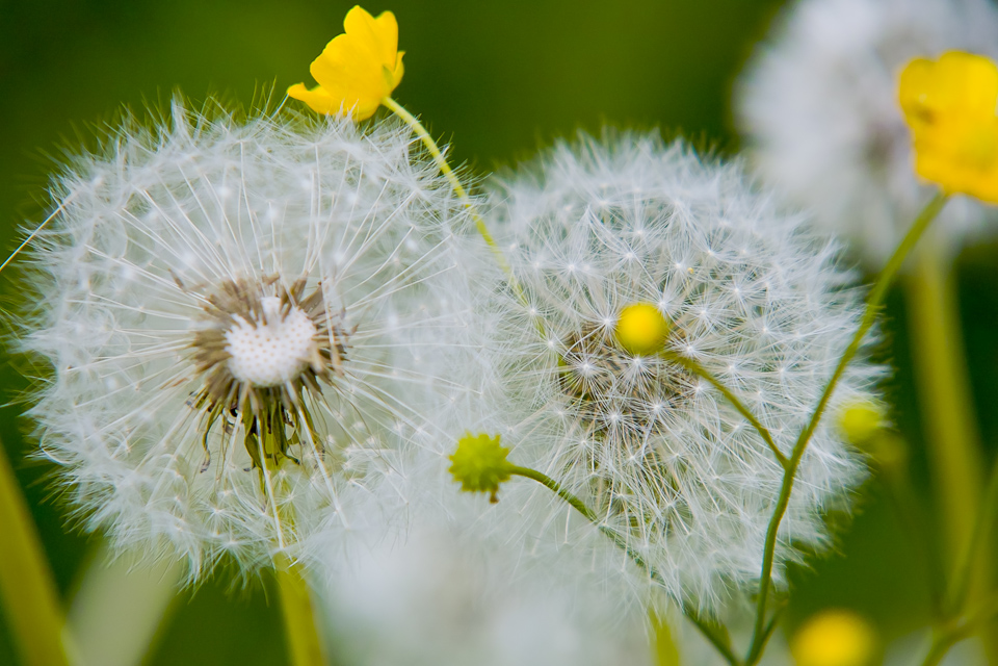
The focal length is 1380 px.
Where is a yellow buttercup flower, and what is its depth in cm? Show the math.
Pixel: (356, 67)
Edge pixels: (318, 112), (394, 15)
Size in the image = sqrt((394 - 318)**2 + (112 - 15)**2) = 123 px
Actual size ~ 1.3 cm
Distance = focal length * actual size / size in the image = 1380 * 1.3 / 123 = 14.6 cm
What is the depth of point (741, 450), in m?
0.16
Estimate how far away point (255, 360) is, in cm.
14.4
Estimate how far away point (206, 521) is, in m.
0.15
